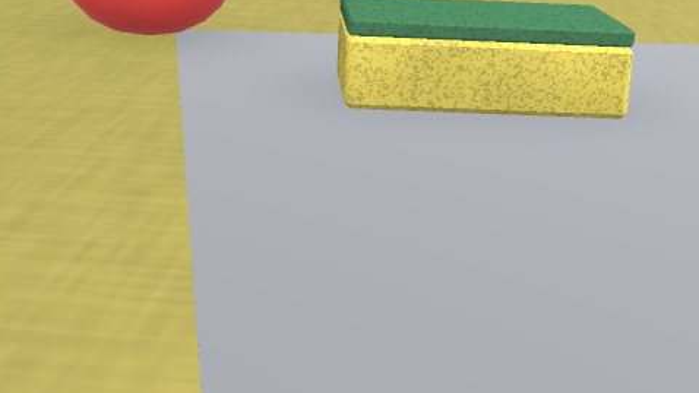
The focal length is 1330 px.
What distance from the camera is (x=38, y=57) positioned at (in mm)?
526

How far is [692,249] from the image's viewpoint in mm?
327

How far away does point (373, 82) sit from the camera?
1.505 feet

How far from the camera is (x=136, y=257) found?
301mm

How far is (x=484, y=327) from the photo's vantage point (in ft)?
0.885
